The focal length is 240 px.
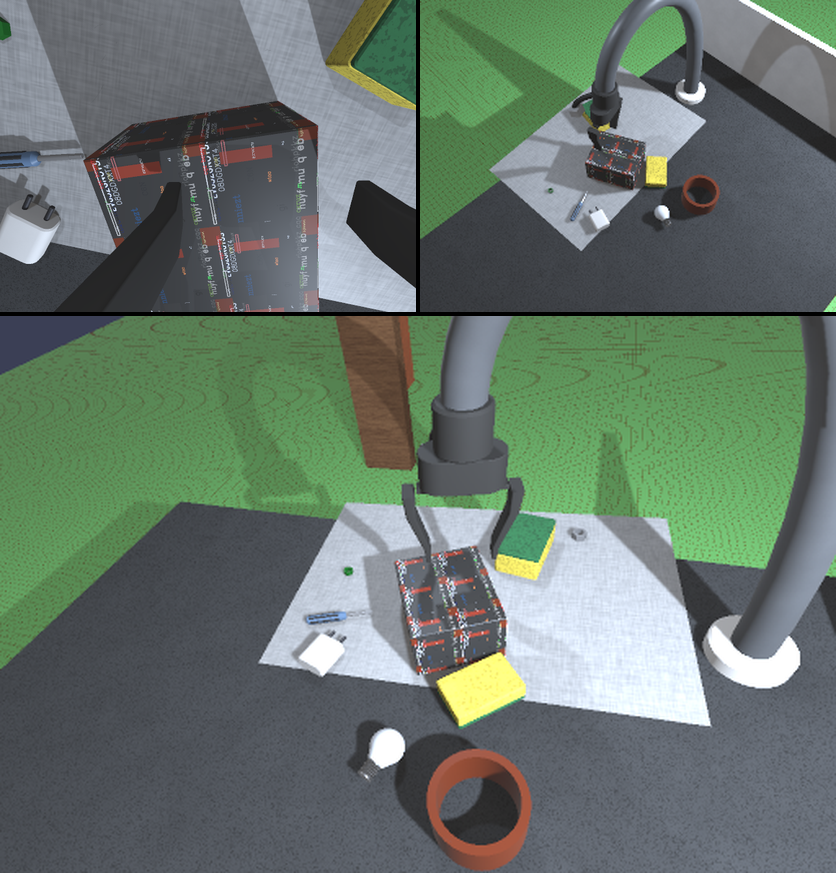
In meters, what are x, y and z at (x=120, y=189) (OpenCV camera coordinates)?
(-0.044, 0.017, 0.121)

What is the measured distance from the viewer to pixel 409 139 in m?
0.183

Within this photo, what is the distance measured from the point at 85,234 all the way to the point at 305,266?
191mm

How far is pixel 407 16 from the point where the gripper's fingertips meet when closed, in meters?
0.116

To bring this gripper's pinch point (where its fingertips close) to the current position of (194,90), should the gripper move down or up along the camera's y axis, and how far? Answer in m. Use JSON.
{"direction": "up", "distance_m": 0.068}

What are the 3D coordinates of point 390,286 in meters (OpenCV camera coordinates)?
(0.178, 0.126, 0.236)

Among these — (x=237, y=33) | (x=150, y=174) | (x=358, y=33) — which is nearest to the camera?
(x=150, y=174)

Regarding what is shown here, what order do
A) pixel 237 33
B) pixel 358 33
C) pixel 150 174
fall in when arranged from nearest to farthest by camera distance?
pixel 150 174
pixel 358 33
pixel 237 33

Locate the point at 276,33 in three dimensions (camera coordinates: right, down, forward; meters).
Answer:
(0.045, -0.081, 0.159)

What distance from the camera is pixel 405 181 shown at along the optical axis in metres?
0.195

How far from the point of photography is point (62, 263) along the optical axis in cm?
23.9

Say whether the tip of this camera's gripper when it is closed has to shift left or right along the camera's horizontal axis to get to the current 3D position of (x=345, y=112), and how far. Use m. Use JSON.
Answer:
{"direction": "right", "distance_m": 0.075}

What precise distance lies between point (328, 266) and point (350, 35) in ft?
0.651

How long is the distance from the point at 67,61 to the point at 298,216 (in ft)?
0.592

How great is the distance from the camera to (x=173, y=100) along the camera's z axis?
177 millimetres

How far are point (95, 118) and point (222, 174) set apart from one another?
0.396 feet

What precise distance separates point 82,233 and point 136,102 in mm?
135

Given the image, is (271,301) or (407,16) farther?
(271,301)

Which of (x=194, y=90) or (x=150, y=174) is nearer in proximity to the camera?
(x=150, y=174)

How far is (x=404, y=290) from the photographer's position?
238 mm

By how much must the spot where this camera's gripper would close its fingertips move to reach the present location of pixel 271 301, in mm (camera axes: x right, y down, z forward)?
(12, 67, 40)

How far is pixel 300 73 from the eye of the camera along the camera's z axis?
168 mm

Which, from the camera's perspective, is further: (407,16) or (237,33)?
(237,33)

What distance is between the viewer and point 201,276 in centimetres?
14.0

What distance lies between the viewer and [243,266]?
5.35 inches

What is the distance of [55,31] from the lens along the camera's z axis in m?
0.163

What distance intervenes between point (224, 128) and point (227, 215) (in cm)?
4.5
